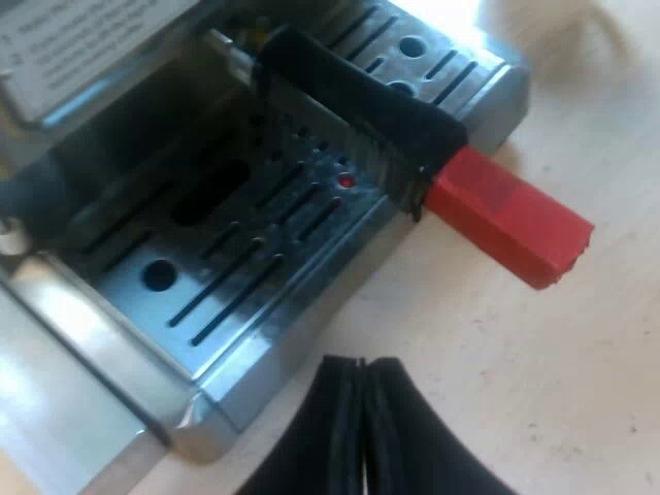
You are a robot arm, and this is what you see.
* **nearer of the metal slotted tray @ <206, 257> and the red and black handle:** the red and black handle
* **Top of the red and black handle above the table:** 19.8 cm
